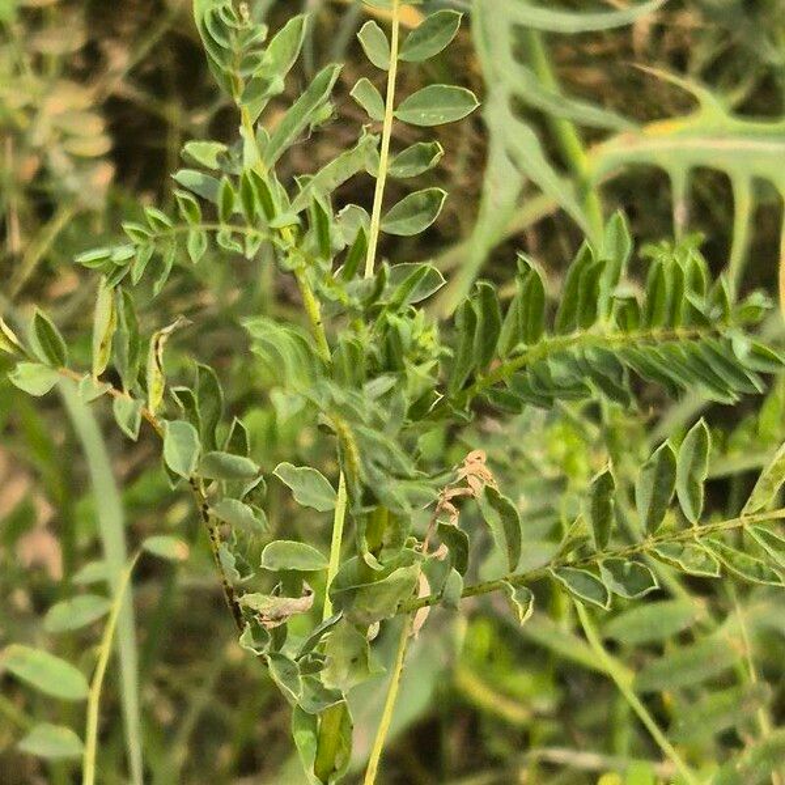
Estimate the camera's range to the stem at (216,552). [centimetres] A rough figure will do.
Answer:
I'd say 26 centimetres.
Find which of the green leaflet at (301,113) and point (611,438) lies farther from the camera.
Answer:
Point (611,438) is farther.
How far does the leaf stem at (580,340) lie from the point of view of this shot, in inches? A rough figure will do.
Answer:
It's 9 inches away.
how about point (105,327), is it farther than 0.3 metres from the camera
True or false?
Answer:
False
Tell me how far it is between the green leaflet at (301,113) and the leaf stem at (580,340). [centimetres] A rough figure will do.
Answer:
Looks like 5 centimetres.
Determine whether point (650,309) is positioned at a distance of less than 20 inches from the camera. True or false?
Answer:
True
